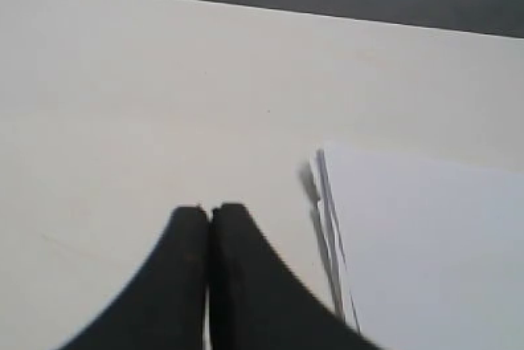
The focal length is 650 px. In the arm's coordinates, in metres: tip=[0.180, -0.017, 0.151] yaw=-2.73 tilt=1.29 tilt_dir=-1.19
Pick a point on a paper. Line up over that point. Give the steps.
Paper: pixel (484, 280)
Going straight down, the gripper lands: below the picture
Error right in the picture ≈ 0.188 m
Error up in the picture ≈ 0.169 m
Picture right, in the arm's axes = (cos(yaw), sin(yaw)) = (cos(-2.73), sin(-2.73)) = (-0.916, -0.400)
Picture up, in the arm's axes = (-sin(yaw), cos(yaw)) = (0.400, -0.916)
Move = error right × picture right + error up × picture up = 0.188 × (-0.916, -0.400) + 0.169 × (0.400, -0.916) = (-0.105, -0.230) m
Goal = tip + move = (0.180, -0.017) + (-0.105, -0.230) = (0.075, -0.247) m
Length of the move = √((-0.105)² + (-0.230)²) = 0.253 m
Lined up before the move (within 0.02 m)? 0.253 ≥ 0.02, so no
